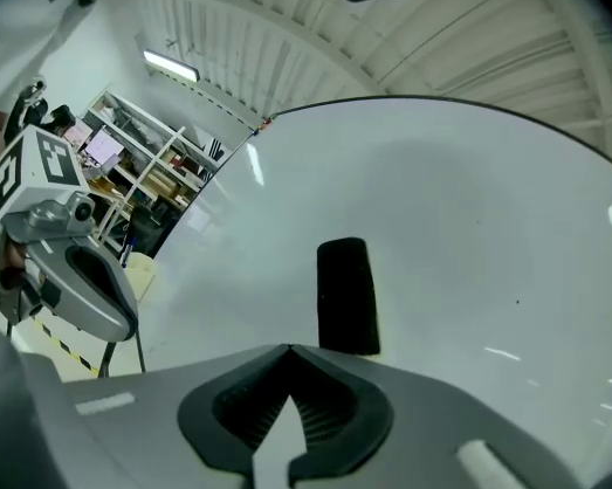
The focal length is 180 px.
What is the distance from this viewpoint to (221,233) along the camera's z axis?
356 millimetres

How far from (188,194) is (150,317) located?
2554 mm

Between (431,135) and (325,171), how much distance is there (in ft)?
0.660

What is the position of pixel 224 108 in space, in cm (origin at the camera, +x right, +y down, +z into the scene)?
(-154.8, -270.9, 279.6)

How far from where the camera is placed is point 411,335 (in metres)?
0.144

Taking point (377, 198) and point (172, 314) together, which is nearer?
point (377, 198)

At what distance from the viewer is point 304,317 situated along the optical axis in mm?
195

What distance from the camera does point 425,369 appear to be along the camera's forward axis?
0.123 m

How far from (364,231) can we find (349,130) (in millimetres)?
267

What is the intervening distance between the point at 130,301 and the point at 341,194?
286 mm

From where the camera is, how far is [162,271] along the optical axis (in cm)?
41.3

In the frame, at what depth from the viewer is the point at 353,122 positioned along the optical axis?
0.360m

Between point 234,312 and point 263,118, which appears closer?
point 234,312

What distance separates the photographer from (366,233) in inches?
8.53

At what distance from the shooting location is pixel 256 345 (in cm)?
19.9

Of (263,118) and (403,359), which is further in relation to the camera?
(263,118)

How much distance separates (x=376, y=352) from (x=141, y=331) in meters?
0.562

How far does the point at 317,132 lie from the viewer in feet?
1.309

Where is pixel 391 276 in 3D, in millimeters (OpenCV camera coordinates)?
(93, 34, 180)

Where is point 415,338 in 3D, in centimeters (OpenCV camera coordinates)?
(10.6, 8.7, 14.1)

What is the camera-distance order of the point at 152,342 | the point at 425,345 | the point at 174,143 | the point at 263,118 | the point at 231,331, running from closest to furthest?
the point at 425,345, the point at 231,331, the point at 152,342, the point at 174,143, the point at 263,118

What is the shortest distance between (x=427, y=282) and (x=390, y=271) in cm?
4.1

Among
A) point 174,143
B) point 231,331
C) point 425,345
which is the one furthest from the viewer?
point 174,143
